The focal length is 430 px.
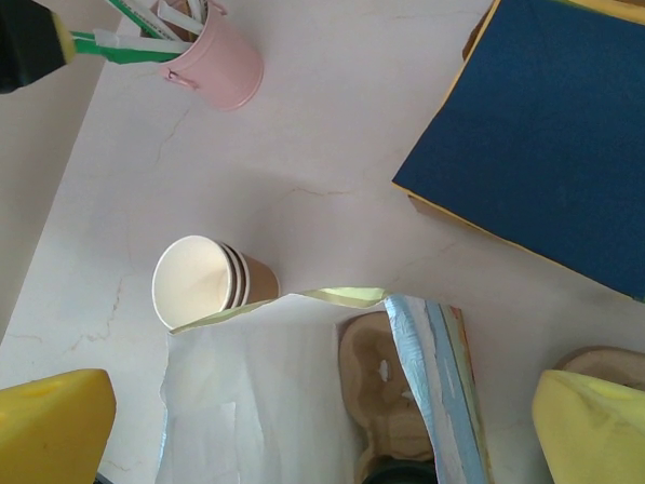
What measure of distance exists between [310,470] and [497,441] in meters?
0.171

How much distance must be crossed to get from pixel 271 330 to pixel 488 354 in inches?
8.39

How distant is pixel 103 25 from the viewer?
0.696 m

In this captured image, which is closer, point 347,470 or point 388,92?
point 347,470

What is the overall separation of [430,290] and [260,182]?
0.773 ft

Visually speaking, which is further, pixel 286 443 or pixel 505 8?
pixel 505 8

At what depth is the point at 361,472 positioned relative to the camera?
366mm

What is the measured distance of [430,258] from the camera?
0.419m

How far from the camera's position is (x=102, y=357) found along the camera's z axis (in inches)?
22.00

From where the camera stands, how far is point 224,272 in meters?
0.467

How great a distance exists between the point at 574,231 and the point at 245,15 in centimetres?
48.6

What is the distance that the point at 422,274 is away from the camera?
41.9 cm

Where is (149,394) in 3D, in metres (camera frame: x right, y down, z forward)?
(-0.213, 0.189, 0.519)

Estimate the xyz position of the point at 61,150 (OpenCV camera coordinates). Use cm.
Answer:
(-43.8, -15.3, 69.9)

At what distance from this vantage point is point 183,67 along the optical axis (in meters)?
0.453

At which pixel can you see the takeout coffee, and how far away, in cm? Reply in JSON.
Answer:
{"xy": [395, 483], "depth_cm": 29.4}

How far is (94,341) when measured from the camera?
0.568 m

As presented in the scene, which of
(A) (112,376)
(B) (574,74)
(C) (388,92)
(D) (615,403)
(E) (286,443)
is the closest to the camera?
(D) (615,403)
